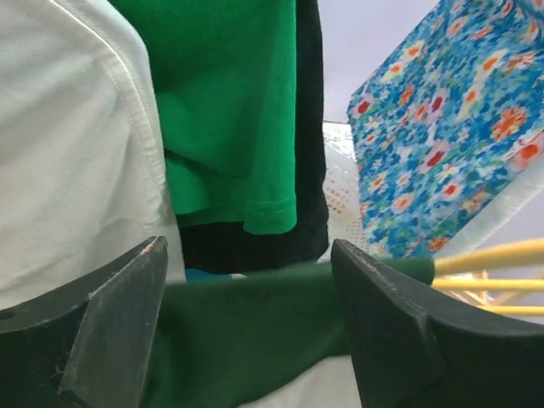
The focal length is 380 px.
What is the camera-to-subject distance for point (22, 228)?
0.20 m

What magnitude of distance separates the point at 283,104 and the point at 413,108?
1.548ft

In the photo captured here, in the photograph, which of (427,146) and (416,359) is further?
(427,146)

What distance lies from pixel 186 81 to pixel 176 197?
66mm

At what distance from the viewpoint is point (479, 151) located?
422mm

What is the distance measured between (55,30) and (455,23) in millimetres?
574

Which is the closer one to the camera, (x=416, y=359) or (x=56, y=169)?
(x=416, y=359)

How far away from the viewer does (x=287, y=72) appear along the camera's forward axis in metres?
0.17

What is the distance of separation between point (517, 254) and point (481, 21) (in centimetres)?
47.0

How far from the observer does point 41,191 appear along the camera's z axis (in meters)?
0.19

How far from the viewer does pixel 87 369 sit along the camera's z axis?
7.7cm

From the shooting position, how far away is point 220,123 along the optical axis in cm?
19.2

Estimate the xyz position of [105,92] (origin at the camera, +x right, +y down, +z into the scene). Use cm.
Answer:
(-6.9, -4.6, 15.5)

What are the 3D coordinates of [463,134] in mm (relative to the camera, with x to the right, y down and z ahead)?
(227, -83, 463)

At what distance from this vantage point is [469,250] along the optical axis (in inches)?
20.16

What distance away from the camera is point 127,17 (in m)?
0.14

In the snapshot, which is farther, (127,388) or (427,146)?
(427,146)

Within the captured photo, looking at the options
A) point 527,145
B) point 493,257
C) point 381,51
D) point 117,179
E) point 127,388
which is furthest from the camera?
point 381,51

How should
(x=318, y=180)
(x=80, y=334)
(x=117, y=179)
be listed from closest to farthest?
(x=80, y=334) < (x=117, y=179) < (x=318, y=180)

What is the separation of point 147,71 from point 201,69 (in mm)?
25

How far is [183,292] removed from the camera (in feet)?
0.66

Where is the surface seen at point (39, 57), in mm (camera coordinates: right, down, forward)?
(-87, -55, 138)
